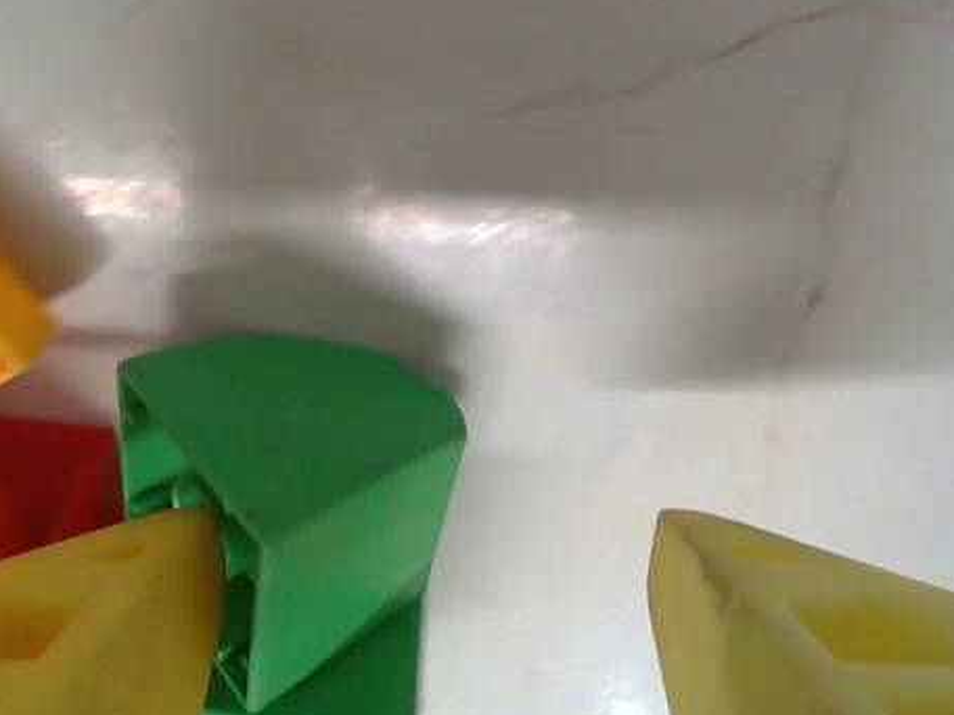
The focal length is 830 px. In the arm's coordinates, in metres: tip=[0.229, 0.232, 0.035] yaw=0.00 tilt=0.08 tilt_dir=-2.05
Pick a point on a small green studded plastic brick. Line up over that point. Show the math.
Small green studded plastic brick: at (321, 450)
Where the gripper would land: (441, 494)
Offset right in the picture ≈ -0.014 m
Offset up in the picture ≈ 0.011 m
Picture right, in the arm's axes = (cos(yaw), sin(yaw)) = (cos(0.00), sin(0.00)) = (1.000, 0.000)
Picture up, in the arm's axes = (-sin(yaw), cos(yaw)) = (0.000, 1.000)
Move = offset right × picture right + offset up × picture up = -0.014 × (1.000, 0.000) + 0.011 × (0.000, 1.000) = (-0.014, 0.011) m
New position = tip + move = (0.229, 0.232) + (-0.014, 0.011) = (0.215, 0.243) m
Length of the move = √((-0.014)² + 0.011²) = 0.018 m
Lined up already (within 0.02 m)? 0.018 < 0.02, so yes
